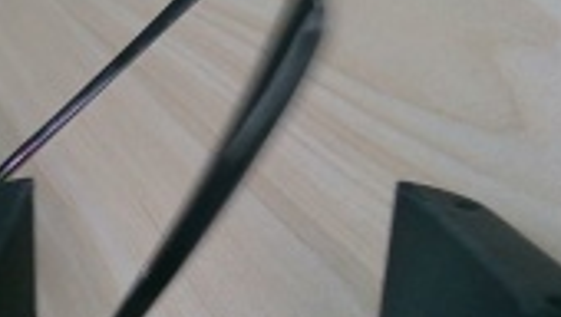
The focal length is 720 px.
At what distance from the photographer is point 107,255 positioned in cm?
19.7

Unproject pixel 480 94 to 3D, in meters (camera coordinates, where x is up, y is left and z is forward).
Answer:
(0.014, -0.042, 0.168)

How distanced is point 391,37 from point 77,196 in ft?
0.337

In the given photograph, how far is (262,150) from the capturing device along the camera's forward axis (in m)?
0.188

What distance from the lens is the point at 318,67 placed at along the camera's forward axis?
194 millimetres

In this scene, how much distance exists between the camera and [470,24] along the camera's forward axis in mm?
179

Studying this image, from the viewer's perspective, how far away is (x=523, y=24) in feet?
0.566

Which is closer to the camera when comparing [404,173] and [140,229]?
[404,173]

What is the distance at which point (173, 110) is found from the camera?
0.215 metres

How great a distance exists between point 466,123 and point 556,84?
0.061 ft

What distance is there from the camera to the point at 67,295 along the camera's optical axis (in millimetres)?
197

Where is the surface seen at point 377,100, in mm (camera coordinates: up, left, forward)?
(14, -22, 180)

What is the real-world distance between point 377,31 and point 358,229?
0.056 m

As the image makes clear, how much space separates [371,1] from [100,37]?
104mm

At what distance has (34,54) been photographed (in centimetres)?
27.4

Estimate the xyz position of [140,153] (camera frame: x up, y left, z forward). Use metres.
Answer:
(0.002, 0.042, 0.212)

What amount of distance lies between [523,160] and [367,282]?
3.9 centimetres

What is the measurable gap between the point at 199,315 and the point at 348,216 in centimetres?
4.2

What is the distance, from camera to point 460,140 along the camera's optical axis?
16.4 centimetres
